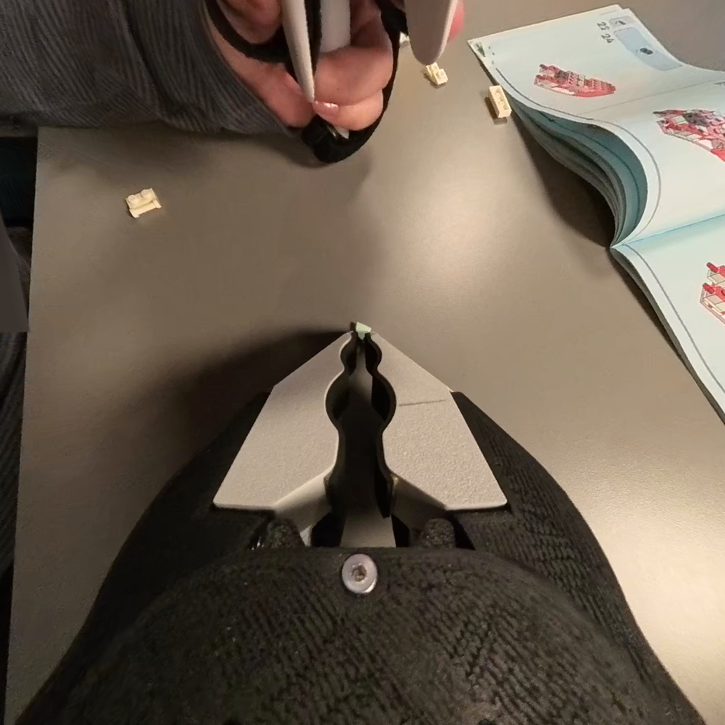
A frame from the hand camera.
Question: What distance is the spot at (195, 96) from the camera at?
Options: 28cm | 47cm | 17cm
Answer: 17cm

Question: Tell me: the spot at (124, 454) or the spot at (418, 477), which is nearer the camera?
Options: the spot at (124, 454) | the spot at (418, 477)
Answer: the spot at (418, 477)

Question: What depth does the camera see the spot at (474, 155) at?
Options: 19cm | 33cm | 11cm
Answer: 19cm

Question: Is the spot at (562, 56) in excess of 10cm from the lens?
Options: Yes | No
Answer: Yes

